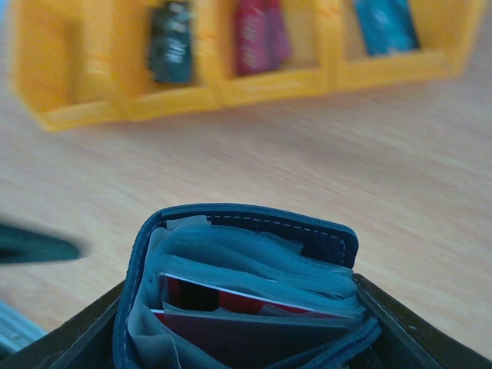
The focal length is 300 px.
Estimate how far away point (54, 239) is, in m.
0.14
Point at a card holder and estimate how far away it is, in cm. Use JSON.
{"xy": [247, 227], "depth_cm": 8.8}
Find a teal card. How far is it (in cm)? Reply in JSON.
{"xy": [384, 23], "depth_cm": 33.2}
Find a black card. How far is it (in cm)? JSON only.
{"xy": [171, 42], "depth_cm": 38.7}
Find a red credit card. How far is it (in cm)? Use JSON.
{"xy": [231, 296], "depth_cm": 7.5}
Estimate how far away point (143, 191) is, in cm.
38.7
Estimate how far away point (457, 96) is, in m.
0.31
